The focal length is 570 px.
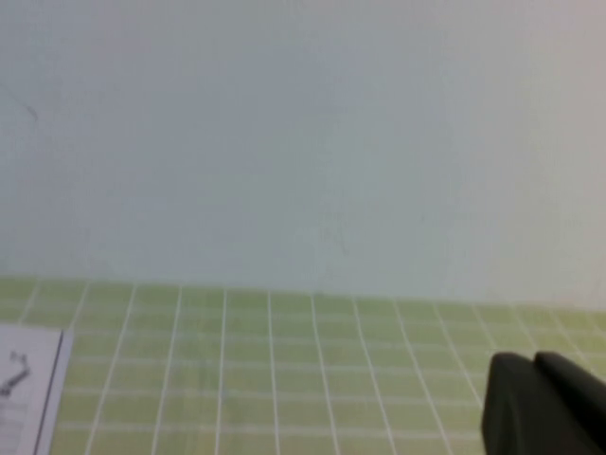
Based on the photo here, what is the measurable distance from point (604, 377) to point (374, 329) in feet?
0.784

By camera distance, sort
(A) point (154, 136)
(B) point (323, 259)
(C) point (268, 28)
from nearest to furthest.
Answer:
1. (C) point (268, 28)
2. (A) point (154, 136)
3. (B) point (323, 259)

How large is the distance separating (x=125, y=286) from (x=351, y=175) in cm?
27.0

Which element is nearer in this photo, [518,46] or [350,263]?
[518,46]

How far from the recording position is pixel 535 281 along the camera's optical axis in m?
0.671

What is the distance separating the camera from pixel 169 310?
0.595 meters

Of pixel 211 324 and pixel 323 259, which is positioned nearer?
pixel 211 324

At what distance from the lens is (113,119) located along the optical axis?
53.7 cm

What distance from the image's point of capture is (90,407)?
47.2 cm

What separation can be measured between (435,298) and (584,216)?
18.3 centimetres

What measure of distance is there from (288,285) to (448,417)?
0.225 metres

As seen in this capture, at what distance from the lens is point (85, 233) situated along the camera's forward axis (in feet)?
1.961

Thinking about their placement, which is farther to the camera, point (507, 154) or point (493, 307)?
point (493, 307)

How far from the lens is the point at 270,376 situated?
1.739ft

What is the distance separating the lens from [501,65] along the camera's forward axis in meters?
0.535

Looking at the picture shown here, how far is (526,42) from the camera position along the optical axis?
1.726 ft

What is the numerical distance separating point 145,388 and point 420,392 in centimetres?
24.9

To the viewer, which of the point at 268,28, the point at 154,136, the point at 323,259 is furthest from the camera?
the point at 323,259

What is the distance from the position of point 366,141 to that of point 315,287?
7.19 inches

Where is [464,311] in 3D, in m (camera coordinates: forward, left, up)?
(0.667, -0.189, -0.082)

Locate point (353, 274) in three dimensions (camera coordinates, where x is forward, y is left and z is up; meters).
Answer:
(0.648, -0.060, -0.039)

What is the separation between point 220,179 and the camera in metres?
0.575

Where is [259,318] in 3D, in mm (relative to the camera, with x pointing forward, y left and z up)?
(603, 43, -83)
